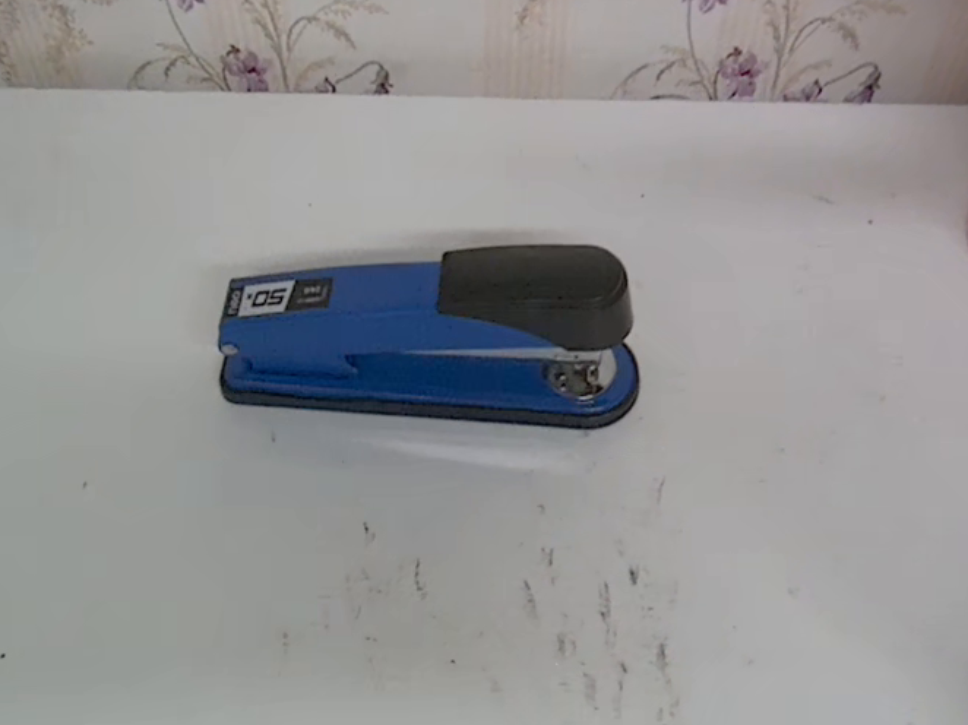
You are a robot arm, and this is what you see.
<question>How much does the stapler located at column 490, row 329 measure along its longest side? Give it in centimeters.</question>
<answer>14.2 centimeters.</answer>
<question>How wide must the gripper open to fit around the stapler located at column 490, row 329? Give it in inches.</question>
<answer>2.1 inches.</answer>
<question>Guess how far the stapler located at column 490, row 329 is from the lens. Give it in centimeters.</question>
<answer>33.4 centimeters.</answer>
